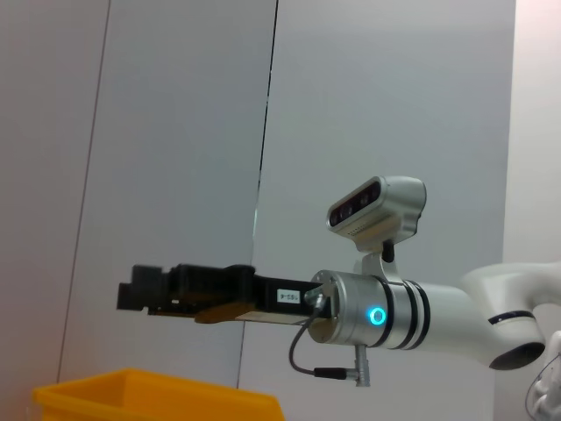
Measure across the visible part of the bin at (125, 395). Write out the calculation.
Actual span ≈ 21.7 cm
Edge pixels: (33, 395), (266, 395)
Apparent span = 266 - 33 = 233 px
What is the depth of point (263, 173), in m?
0.955
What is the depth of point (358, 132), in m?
0.904
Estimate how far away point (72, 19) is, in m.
0.559
